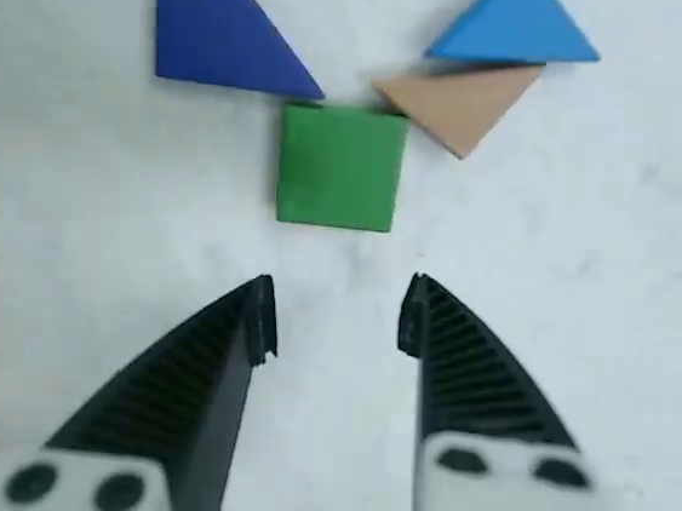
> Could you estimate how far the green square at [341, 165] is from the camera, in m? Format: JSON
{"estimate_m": 0.158}
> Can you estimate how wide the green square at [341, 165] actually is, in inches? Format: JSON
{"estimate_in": 1.4}
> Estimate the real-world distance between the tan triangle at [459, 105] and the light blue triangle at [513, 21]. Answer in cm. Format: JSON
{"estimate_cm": 2.4}
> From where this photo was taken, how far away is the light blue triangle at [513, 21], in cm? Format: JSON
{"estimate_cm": 14.1}
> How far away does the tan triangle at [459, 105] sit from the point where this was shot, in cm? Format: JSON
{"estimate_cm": 15.0}
